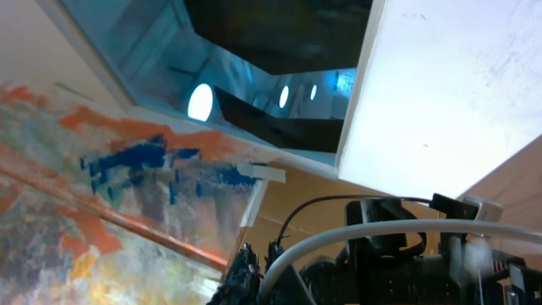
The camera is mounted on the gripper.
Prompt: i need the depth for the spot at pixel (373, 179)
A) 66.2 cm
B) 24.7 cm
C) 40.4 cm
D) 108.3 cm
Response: D

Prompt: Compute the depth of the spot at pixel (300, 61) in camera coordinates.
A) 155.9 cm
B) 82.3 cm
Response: B

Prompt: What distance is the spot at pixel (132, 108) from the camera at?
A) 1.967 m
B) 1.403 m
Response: B

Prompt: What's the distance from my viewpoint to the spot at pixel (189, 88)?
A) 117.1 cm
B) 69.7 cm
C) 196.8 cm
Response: A

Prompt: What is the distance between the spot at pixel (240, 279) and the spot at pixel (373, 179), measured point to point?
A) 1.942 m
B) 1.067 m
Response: B

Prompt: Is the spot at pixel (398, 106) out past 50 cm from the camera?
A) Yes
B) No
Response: A

